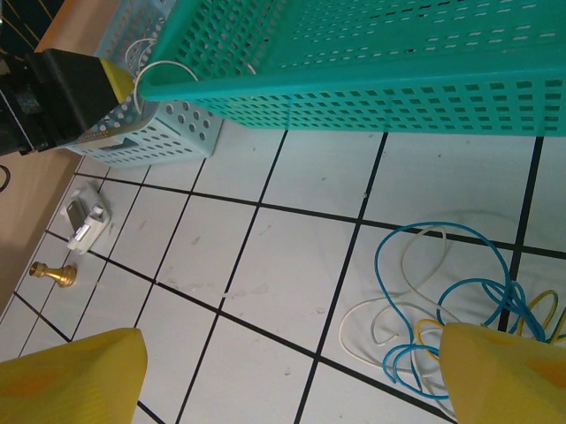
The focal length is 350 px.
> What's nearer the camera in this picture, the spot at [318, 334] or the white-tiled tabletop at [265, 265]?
spot at [318, 334]
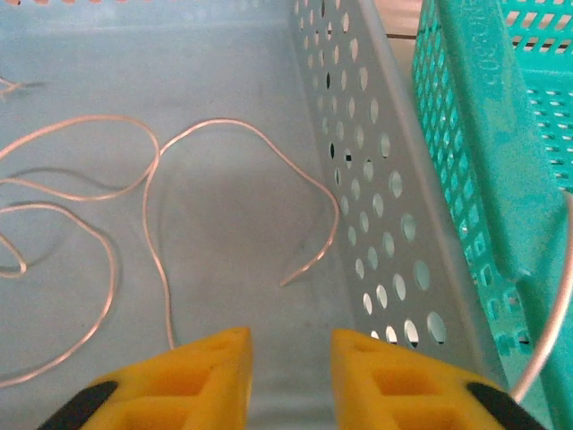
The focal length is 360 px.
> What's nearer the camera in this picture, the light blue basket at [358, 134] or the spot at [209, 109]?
light blue basket at [358, 134]
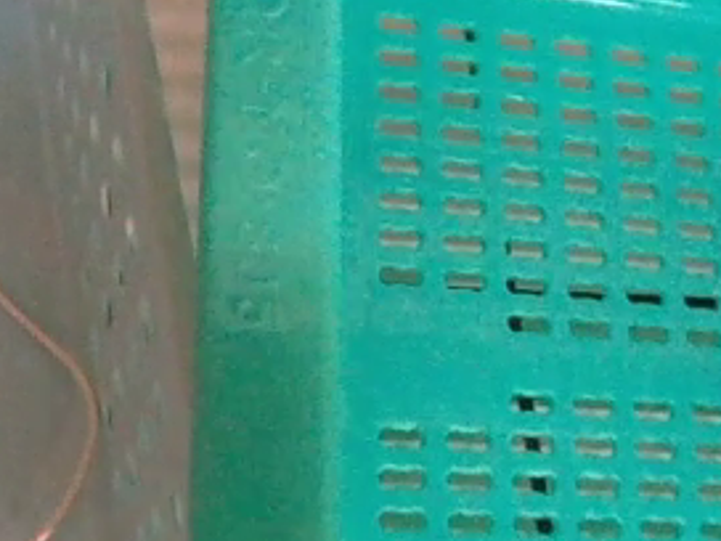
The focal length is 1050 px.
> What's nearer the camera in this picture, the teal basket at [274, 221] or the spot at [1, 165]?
teal basket at [274, 221]
